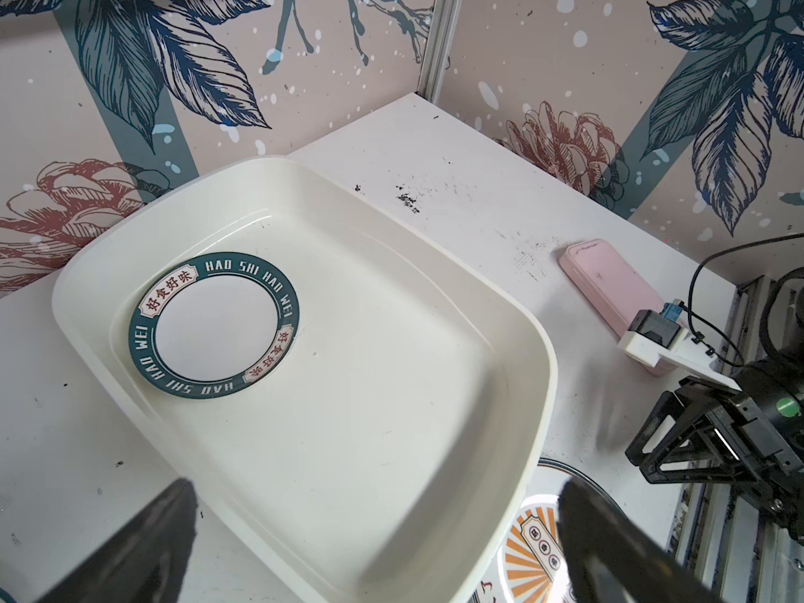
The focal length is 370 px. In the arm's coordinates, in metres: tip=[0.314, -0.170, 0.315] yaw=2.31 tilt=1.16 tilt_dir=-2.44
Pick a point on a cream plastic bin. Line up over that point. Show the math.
Cream plastic bin: at (362, 465)
Spot straight below the gripper: (338, 577)
Error right in the picture ≈ 0.019 m
Error up in the picture ≈ 0.087 m
Picture right, in the arm's axes = (cos(yaw), sin(yaw)) = (cos(2.31), sin(2.31)) = (-0.674, 0.739)
Picture up, in the arm's axes = (-sin(yaw), cos(yaw)) = (-0.739, -0.674)
Move = error right × picture right + error up × picture up = 0.019 × (-0.674, 0.739) + 0.087 × (-0.739, -0.674) = (-0.077, -0.045) m
New position = tip + move = (0.314, -0.170) + (-0.077, -0.045) = (0.237, -0.215) m
Distance to move = √((-0.077)² + (-0.045)²) = 0.089 m
Lined up to begin with (within 0.02 m)? 0.089 ≥ 0.02, so no
